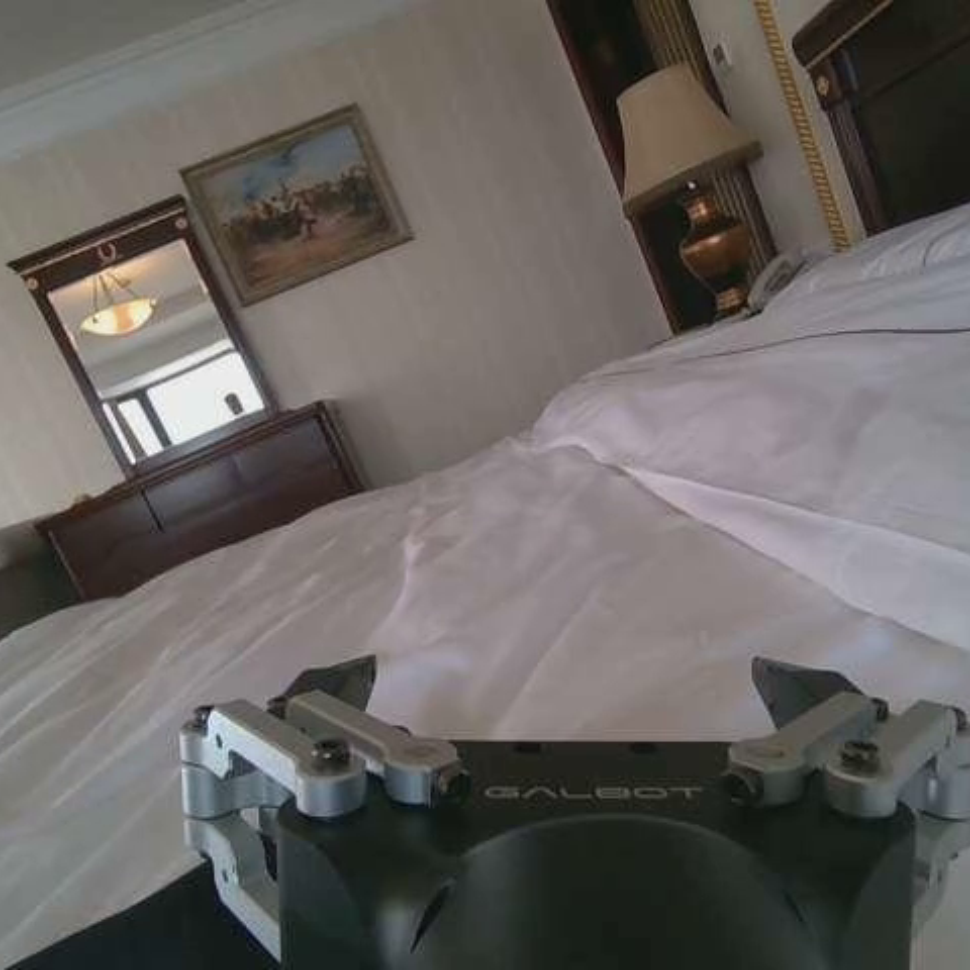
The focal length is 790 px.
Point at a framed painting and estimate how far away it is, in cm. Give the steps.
Position in the image: (298, 203)
Endpoints: (212, 238), (382, 169)
Span in the image = sqrt((382 - 212)^2 + (238 - 169)^2) = 183 px
Actual span ≈ 76.4 cm
Distance = focal length * actual span / span in the image = 790 * 76.4 / 183 = 329.8 cm
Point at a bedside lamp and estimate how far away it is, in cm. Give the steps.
Position in the image: (680, 140)
Endpoints: (620, 98), (750, 245)
Span in the image = sqrt((750 - 620)^2 + (245 - 98)^2) = 196 px
Actual span ≈ 56.6 cm
Distance = focal length * actual span / span in the image = 790 * 56.6 / 196 = 228.1 cm
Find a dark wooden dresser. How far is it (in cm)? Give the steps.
Position in the image: (251, 483)
Endpoints: (63, 564), (342, 442)
Span in the image = sqrt((342 - 63)^2 + (564 - 442)^2) = 305 px
Actual span ≈ 111.3 cm
Distance = focal length * actual span / span in the image = 790 * 111.3 / 305 = 288.3 cm
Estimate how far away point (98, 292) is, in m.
3.183
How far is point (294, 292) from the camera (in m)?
3.336
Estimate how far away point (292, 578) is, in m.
0.955
